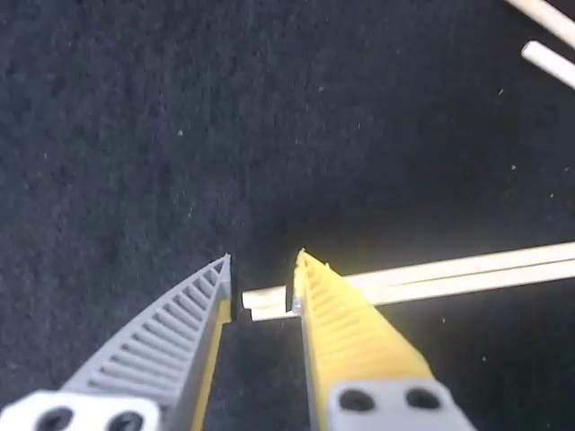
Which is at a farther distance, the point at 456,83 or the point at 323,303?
the point at 456,83

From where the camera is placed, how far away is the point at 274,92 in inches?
5.62

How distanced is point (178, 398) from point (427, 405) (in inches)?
1.85

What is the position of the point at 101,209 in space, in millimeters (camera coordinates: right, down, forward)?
(-61, 0, 143)

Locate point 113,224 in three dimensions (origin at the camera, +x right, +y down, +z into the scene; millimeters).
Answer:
(-57, 5, 143)

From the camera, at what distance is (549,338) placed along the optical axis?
153 millimetres

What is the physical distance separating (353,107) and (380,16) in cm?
3.2

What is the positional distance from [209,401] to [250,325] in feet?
0.10

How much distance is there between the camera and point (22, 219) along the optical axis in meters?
0.14

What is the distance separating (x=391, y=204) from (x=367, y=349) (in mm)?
69

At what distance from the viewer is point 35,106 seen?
0.455ft

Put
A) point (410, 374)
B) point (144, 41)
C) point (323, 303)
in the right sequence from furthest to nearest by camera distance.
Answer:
point (144, 41), point (323, 303), point (410, 374)

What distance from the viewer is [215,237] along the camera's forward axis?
5.72 inches

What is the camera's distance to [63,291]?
14.4 centimetres

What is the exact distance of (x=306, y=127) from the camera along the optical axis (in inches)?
5.68

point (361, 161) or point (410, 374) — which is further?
point (361, 161)

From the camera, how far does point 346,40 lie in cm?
14.3

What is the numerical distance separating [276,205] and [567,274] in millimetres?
111

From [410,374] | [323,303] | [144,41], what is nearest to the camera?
[410,374]

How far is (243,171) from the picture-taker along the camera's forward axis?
144 mm

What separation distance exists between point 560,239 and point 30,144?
0.19 metres

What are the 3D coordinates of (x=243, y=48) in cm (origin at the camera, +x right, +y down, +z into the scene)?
(-1.1, -5.5, 14.1)
